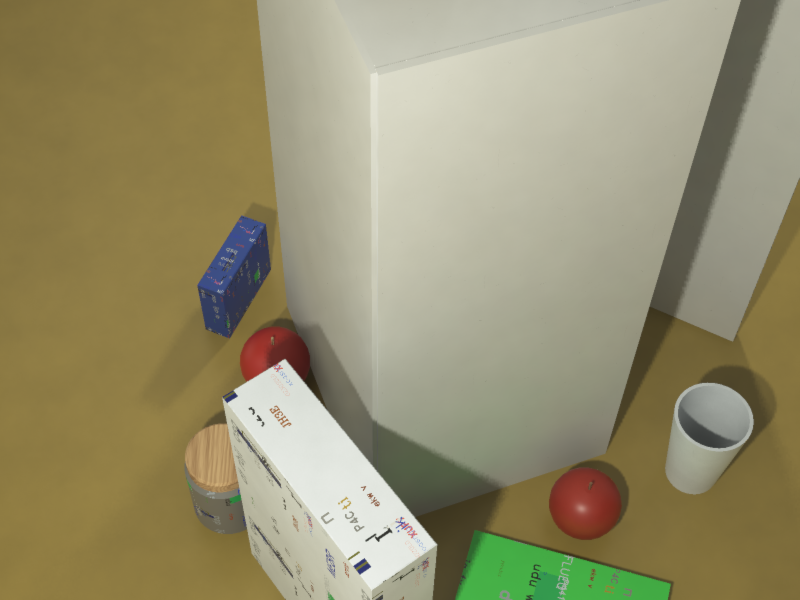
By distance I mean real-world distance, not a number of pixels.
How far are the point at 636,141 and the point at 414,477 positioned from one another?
39.6 cm

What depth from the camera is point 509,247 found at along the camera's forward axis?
887 mm

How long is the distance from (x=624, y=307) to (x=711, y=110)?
19.0 cm

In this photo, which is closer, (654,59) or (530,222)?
(654,59)

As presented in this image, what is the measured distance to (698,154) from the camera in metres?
1.121

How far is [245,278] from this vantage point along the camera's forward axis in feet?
4.161

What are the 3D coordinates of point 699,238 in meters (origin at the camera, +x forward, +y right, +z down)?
(1.200, 0.270, -0.055)

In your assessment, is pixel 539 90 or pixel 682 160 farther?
pixel 682 160

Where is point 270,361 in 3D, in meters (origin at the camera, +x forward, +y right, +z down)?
(1.205, -0.117, 0.056)

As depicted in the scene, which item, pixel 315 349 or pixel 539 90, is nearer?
pixel 539 90

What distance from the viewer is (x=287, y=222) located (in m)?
1.147

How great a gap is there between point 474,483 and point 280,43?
43.9cm

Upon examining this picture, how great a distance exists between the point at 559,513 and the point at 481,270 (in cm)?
32.8

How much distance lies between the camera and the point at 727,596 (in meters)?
1.144

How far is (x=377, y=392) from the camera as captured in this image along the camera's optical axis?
0.982 metres

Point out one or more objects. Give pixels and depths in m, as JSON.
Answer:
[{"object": "jar", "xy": [214, 480], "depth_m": 1.094}, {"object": "cup", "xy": [710, 427], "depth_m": 1.188}]

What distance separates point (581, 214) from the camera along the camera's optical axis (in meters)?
0.886

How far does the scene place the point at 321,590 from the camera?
0.991 m
